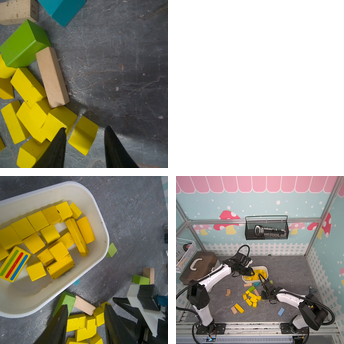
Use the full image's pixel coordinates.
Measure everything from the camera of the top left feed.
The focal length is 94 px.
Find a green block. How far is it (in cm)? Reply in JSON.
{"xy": [23, 45], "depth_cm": 11.8}
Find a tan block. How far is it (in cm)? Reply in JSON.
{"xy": [52, 77], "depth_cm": 12.6}
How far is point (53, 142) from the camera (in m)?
0.074
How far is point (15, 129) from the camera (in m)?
0.154
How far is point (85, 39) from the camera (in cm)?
12.3
